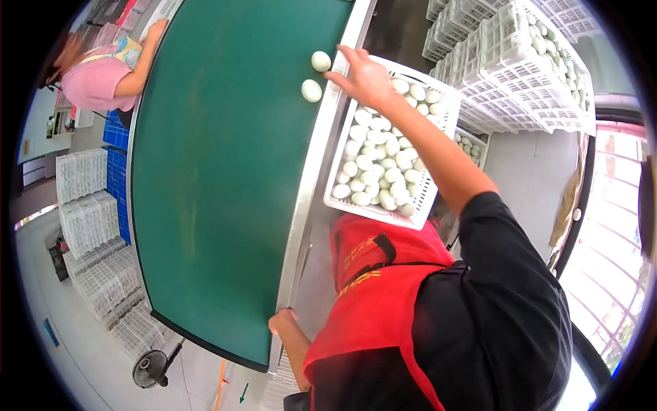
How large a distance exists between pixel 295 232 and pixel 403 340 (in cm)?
39.2

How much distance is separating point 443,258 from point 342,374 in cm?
34.2

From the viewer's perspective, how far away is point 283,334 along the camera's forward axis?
50.1cm

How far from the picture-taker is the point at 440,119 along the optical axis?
2.009ft

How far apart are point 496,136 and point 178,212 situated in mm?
1589

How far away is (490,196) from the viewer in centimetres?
26.6

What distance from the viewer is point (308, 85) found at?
0.41m

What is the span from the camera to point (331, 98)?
17.30 inches

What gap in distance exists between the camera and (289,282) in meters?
0.57

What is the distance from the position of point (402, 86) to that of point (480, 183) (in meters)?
0.44

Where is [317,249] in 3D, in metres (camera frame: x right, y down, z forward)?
(-0.132, 0.294, 1.539)

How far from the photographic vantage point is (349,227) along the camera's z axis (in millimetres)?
681

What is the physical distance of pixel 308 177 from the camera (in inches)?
19.33

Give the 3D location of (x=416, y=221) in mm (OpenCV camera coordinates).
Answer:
(254, 37, 628)

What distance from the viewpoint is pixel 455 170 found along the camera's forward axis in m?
0.32

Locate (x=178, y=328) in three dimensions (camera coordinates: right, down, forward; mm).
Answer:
(-746, 567, 672)
